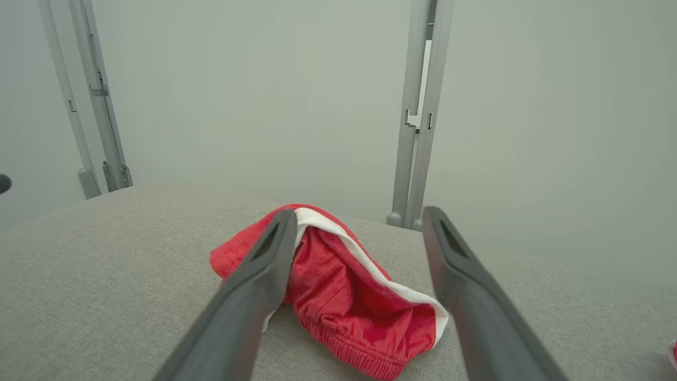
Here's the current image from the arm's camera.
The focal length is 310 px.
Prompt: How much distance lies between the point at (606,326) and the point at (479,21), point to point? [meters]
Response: 0.560

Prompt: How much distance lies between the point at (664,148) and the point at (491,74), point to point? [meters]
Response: 0.346

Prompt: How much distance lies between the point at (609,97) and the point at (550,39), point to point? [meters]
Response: 0.154

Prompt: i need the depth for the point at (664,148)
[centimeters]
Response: 54.5

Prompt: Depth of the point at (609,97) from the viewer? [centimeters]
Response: 55.7

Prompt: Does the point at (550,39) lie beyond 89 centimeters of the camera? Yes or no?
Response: no

